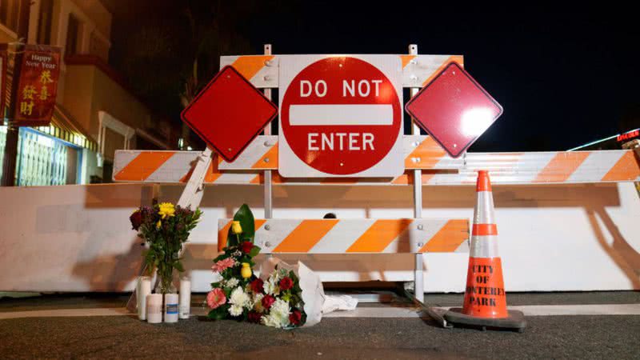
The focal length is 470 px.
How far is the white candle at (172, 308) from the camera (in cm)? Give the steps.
Opposite edges: (171, 293), (171, 323)
True span ≈ 23.3 cm
Span in the image = 323 - 293 = 30 px
Distance from the camera = focal length · true span / span in the image = 470 · 23.3 / 30 = 365.0 cm
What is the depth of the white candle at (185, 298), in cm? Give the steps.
Opposite edges: (185, 277), (185, 319)
True span ≈ 34.0 cm
Span in the image = 319 - 277 = 42 px
Distance from the camera = focal length · true span / span in the image = 470 · 34.0 / 42 = 380.5 cm
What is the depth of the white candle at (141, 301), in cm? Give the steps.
Opposite edges: (145, 276), (139, 319)
True span ≈ 35.2 cm
Span in the image = √((145 - 139)² + (319 - 276)²) = 43 px
Distance from the camera = focal length · true span / span in the image = 470 · 35.2 / 43 = 384.7 cm
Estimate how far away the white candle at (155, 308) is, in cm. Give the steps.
Opposite edges: (154, 293), (154, 323)
True span ≈ 23.5 cm
Span in the image = 323 - 293 = 30 px
Distance from the camera = focal length · true span / span in the image = 470 · 23.5 / 30 = 368.2 cm
